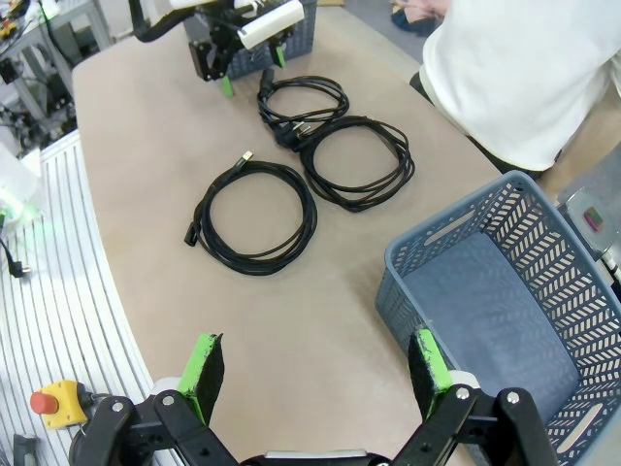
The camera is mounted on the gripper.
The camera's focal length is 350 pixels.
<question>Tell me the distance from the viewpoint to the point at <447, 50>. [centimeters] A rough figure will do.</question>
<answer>50 centimeters</answer>
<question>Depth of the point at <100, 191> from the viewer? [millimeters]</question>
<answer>500 millimeters</answer>
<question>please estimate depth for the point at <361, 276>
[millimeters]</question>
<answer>438 millimeters</answer>
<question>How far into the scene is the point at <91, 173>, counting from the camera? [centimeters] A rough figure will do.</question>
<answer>52 centimeters</answer>
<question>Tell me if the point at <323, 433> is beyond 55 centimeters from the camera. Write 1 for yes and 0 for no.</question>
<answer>0</answer>
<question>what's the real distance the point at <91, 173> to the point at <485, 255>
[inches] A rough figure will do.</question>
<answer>25 inches</answer>
